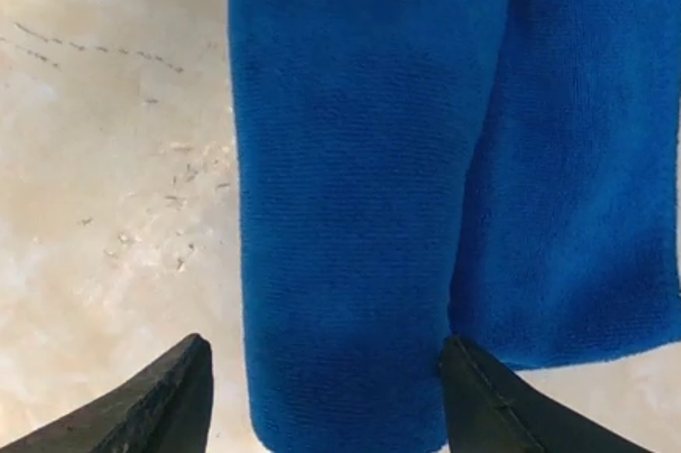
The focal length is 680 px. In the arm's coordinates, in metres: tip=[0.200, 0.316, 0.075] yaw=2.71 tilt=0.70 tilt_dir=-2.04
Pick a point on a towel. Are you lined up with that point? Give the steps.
Towel: at (457, 98)
Where the gripper would land if lowered straight down: (331, 330)
Error right in the image ~ 0.031 m
Error up in the image ~ 0.055 m
Image right, in the arm's axes = (cos(yaw), sin(yaw)) = (cos(2.71), sin(2.71)) = (-0.908, 0.418)
Image up, in the arm's axes = (-sin(yaw), cos(yaw)) = (-0.418, -0.908)
Move = error right * image right + error up * image up = 0.031 * (-0.908, 0.418) + 0.055 * (-0.418, -0.908) = (-0.051, -0.037) m
New position = tip + move = (0.200, 0.316) + (-0.051, -0.037) = (0.149, 0.279) m
Distance to move = sqrt((-0.051)**2 + (-0.037)**2) = 0.063 m
Lined up (within 0.02 m)? 0.063 >= 0.02, so no
